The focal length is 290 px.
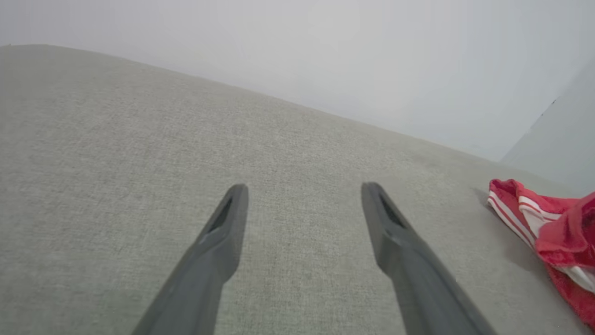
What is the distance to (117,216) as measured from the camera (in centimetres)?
19.0

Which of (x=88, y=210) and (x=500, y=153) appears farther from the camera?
(x=500, y=153)

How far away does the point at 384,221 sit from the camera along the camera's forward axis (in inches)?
3.26

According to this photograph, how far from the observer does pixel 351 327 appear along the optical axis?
182 mm

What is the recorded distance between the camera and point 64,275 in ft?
0.513

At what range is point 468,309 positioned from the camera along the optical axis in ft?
0.193

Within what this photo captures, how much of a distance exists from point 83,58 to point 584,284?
57.8 centimetres

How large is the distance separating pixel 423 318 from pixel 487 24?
653 millimetres

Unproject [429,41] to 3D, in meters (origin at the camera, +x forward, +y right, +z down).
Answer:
(0.538, 0.262, -0.250)

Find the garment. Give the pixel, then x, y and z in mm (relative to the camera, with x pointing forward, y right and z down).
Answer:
(591,249), at (228, 250, 71)

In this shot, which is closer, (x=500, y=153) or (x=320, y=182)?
(x=320, y=182)

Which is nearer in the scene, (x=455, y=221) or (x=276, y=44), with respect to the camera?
(x=455, y=221)

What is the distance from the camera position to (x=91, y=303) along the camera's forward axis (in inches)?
5.94

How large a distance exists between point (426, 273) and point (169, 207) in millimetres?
183

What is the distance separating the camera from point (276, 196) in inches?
9.54

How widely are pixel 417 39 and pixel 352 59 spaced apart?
0.132 metres

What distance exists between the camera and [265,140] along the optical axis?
30.0cm

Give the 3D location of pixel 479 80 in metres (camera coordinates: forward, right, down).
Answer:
(0.601, 0.406, -0.192)
